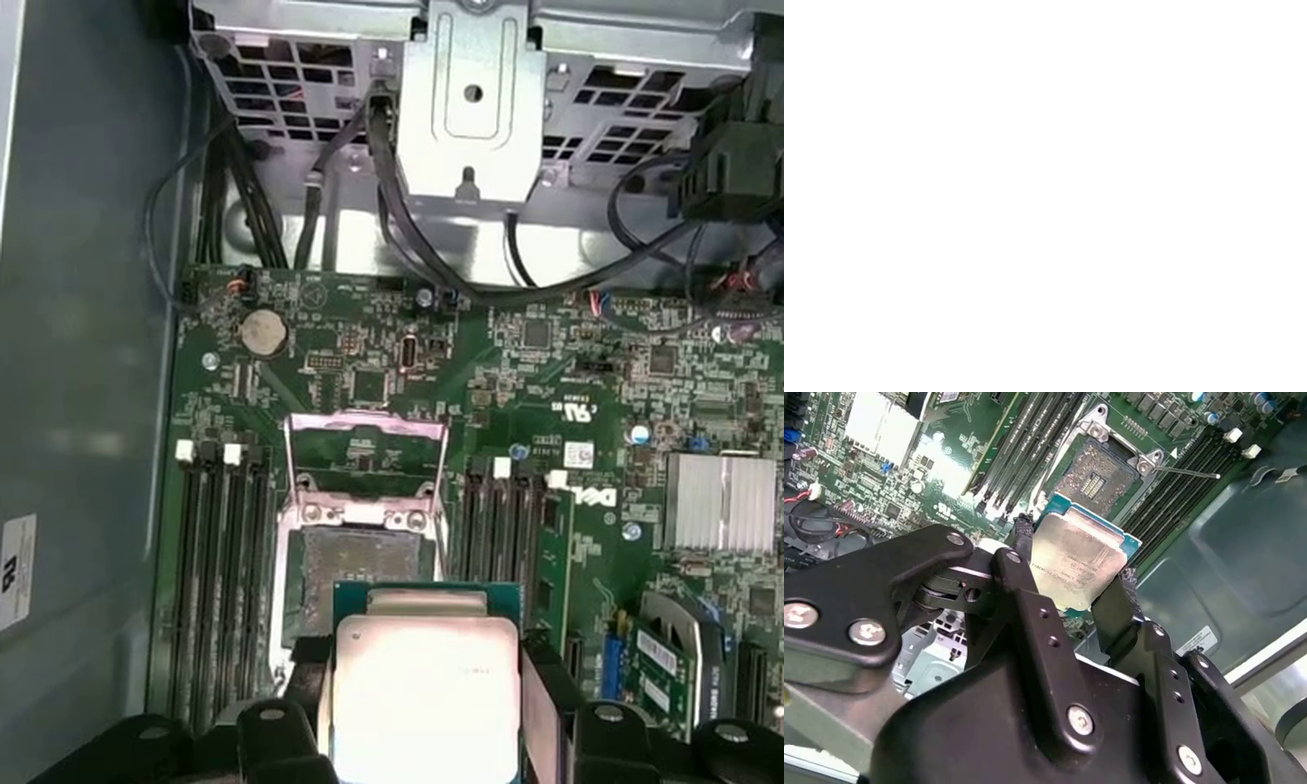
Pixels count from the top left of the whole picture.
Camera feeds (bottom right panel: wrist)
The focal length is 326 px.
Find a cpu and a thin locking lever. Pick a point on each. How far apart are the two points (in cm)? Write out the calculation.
Cpu: at (1069, 567), depth ≈ 14.6 cm
Thin locking lever: at (1188, 472), depth ≈ 25.3 cm
Difference across the image ≈ 13.1 cm
Depth difference = 25.3 - 14.6 = 10.7 cm
Total distance = √(difference across the image² + depth difference²) = √(13.1² + 10.7²) = 16.9 cm
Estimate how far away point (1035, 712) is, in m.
0.064
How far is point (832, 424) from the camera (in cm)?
24.5
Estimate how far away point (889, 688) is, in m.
0.064
